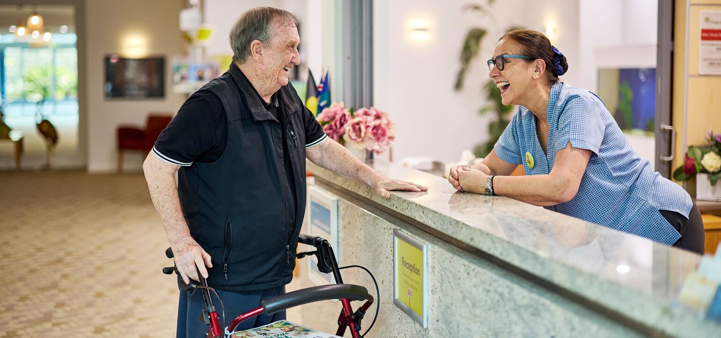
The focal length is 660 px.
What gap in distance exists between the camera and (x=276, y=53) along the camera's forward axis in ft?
7.08

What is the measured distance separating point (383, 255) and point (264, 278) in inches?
18.6

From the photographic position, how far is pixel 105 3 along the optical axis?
44.5 feet

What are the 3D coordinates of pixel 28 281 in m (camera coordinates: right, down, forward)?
(-2.71, 0.92, 5.38)

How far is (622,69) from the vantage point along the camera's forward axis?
795 centimetres

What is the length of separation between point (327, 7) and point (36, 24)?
10.9 meters

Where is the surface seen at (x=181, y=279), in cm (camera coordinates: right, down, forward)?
(-56, 35, 208)

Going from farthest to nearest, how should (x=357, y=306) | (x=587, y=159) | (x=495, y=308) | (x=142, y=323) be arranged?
(x=142, y=323)
(x=357, y=306)
(x=587, y=159)
(x=495, y=308)

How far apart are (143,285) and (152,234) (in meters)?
2.19

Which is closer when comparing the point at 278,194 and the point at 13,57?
the point at 278,194

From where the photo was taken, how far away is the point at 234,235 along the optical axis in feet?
6.94

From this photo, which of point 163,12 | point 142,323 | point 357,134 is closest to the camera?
point 357,134

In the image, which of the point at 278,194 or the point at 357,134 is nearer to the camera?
the point at 278,194

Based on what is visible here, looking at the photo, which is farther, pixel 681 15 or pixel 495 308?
pixel 681 15

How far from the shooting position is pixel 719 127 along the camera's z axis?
462 centimetres

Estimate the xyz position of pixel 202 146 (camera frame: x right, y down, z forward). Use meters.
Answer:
(-0.48, -0.07, 2.03)

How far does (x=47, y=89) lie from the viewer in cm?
1559

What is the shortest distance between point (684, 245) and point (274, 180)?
1.37m

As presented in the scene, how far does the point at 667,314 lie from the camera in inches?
42.9

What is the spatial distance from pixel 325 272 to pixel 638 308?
1333mm

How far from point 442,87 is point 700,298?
8910 mm

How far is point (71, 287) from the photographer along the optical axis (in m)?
5.25

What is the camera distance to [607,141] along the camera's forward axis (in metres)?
2.10
